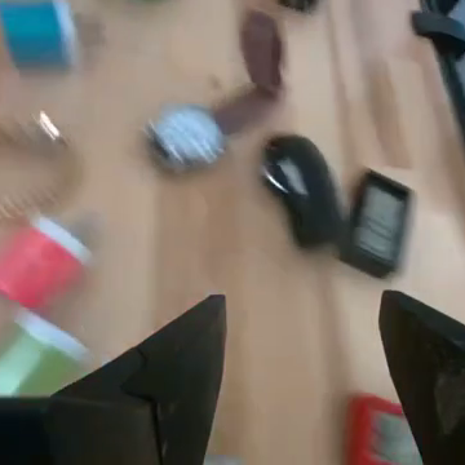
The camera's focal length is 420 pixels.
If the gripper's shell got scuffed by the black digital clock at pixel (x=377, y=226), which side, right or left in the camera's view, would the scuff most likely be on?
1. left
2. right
2
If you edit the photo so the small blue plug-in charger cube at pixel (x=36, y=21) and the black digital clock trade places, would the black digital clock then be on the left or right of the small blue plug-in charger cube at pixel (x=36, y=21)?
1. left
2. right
1
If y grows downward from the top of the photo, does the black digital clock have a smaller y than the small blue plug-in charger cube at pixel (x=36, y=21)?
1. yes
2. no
2
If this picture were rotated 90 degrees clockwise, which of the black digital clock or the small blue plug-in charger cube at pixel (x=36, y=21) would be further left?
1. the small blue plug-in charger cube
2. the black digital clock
2
